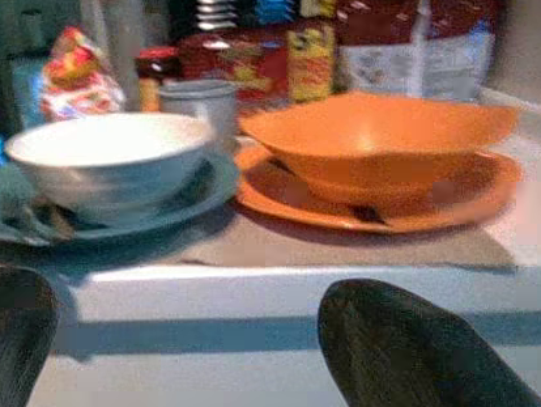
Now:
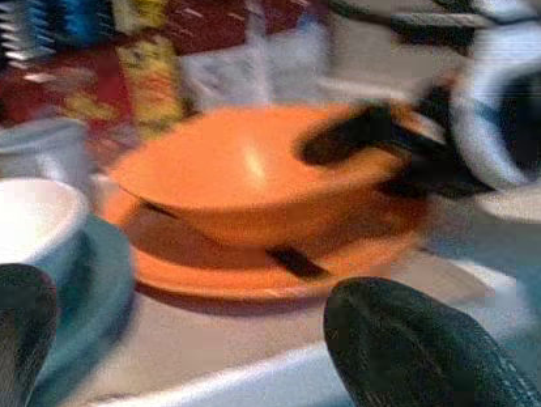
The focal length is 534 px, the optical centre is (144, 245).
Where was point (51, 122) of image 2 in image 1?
[215, 82]
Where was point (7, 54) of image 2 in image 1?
[198, 24]
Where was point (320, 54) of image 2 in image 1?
[485, 63]
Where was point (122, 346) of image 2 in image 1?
[213, 239]
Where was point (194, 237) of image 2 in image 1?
[298, 187]
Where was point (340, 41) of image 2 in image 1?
[512, 54]
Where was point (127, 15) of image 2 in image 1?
[310, 2]
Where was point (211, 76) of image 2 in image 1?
[365, 67]
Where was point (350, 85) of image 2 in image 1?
[511, 98]
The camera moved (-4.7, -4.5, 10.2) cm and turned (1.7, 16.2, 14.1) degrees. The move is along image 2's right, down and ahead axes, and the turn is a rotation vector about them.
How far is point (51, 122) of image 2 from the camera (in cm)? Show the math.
In image 1: (215, 82)
Lens distortion: small
Without the rotation = (215, 82) rotated by (-1.7, -16.2, -14.1) degrees = (24, 103)
Shift in x = 24 − 51 = -27 px
Pixels from centre = 24 − 144 = -120 px
Depth = (focal length × move right − pixels from centre × move ahead) / shift = (534 × (-4.7) − (-120) × 10.2) / (-27) = (-2509.8 − (-1224)) / (-27) = -1285.8 / (-27) = 47.6 cm
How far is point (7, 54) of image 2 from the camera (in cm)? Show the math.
In image 1: (198, 24)
Lens distortion: small
Without the rotation = (198, 24) rotated by (-1.7, -16.2, -14.1) degrees = (-7, 49)
Shift in x = -7 − 7 = -14 px
Pixels from centre = -7 − 144 = -151 px
Depth = (focal length × move right − pixels from centre × move ahead) / shift = (534 × (-4.7) − (-151) × 10.2) / (-14) = (-2509.8 − (-1540.2)) / (-14) = -969.6 / (-14) = 69.3 cm
